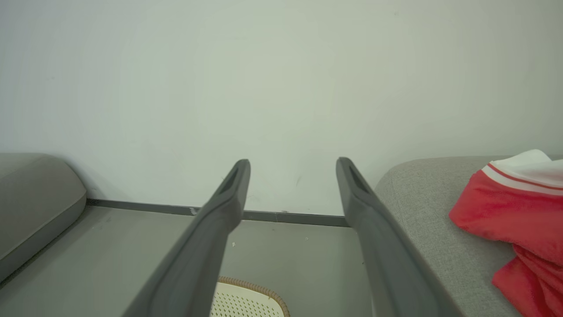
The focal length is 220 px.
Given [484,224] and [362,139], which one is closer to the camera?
[484,224]

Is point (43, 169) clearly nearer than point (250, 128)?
No

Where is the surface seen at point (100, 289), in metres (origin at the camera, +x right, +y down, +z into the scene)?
(-0.568, 0.417, 0.656)

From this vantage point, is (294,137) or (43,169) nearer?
(294,137)

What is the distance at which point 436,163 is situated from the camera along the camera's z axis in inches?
15.26

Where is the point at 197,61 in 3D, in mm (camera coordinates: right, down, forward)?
(-208, -237, 542)

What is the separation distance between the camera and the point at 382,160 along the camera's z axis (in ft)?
1.814

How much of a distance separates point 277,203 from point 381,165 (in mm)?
351

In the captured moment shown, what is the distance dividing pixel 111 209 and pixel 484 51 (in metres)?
1.404

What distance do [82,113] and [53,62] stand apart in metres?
0.178

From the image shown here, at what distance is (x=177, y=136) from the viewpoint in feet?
2.271

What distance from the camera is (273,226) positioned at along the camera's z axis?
0.773m

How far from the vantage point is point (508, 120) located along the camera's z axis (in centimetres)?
43.0

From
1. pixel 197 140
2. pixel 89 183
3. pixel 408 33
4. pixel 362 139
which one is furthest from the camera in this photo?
pixel 89 183

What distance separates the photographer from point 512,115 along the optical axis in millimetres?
422

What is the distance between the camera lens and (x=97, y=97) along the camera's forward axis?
692 mm

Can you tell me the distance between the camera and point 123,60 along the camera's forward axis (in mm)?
595

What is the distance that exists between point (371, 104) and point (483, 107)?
219 mm

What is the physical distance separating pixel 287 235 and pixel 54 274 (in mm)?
839

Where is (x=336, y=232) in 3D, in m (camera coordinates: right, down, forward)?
(0.180, 0.247, 0.707)

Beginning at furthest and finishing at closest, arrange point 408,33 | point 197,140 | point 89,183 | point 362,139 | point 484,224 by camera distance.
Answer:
1. point 89,183
2. point 197,140
3. point 362,139
4. point 408,33
5. point 484,224

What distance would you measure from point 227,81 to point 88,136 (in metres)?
0.663

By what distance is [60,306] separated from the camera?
24.32 inches
